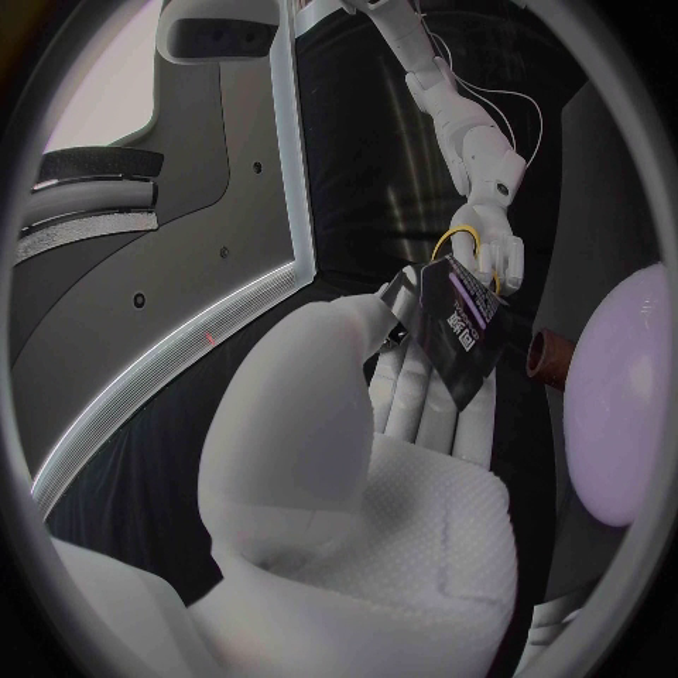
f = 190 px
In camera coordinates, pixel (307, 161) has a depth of 131.7 cm.
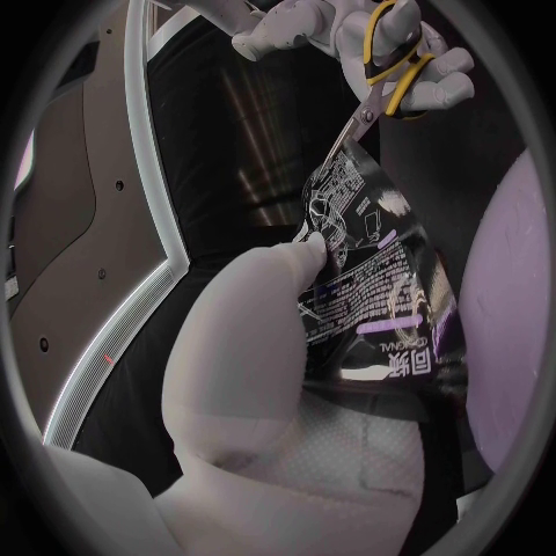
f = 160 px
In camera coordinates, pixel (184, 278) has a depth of 144.5 cm.
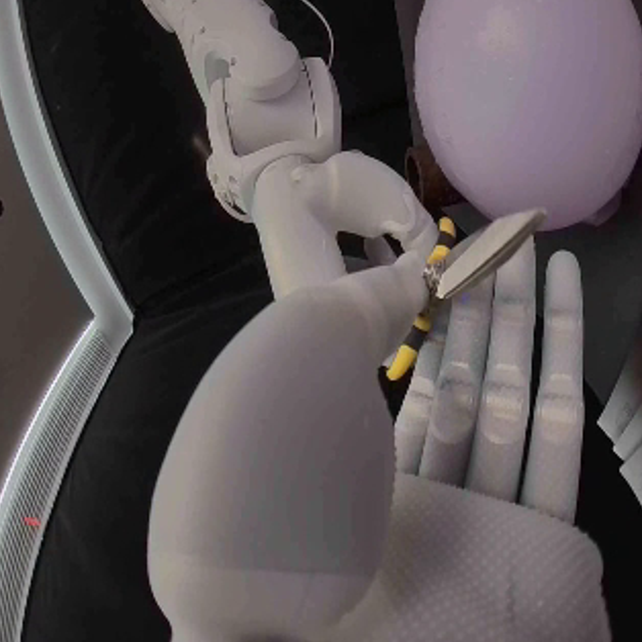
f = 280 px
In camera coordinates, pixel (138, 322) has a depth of 155.9 cm.
